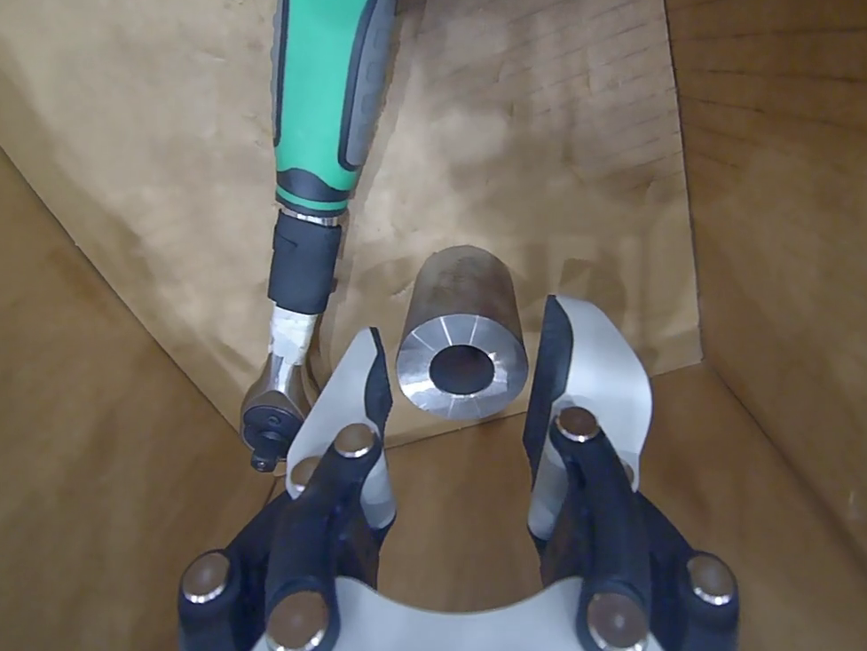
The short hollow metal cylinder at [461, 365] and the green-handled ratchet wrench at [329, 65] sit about 8.9 cm from each other.
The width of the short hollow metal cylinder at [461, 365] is 3.3 cm.
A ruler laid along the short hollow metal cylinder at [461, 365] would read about 6.0 cm.
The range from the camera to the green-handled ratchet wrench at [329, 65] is 10.8 cm.
